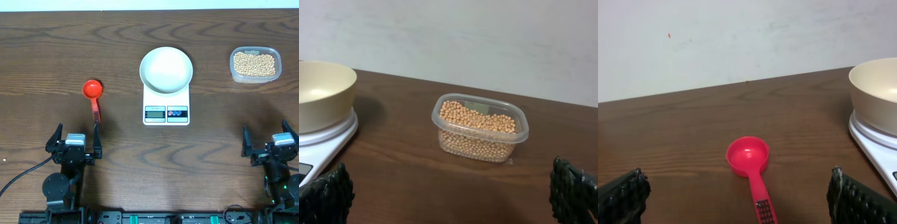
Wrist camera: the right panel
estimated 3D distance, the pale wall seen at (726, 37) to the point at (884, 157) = 44.8 centimetres
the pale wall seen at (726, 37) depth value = 54.8 centimetres
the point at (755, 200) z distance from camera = 25.2 centimetres
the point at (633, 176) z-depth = 8.8 centimetres
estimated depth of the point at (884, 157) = 27.5 centimetres
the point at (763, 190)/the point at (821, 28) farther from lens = the point at (821, 28)
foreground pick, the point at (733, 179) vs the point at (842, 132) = the point at (733, 179)
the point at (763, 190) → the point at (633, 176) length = 19.9 centimetres
